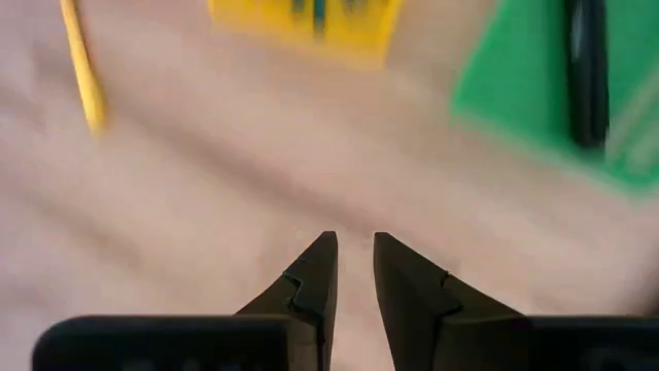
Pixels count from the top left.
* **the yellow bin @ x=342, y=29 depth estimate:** 9.4 inches
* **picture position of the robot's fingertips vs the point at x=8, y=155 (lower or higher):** lower
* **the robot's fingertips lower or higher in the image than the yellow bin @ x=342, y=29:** lower
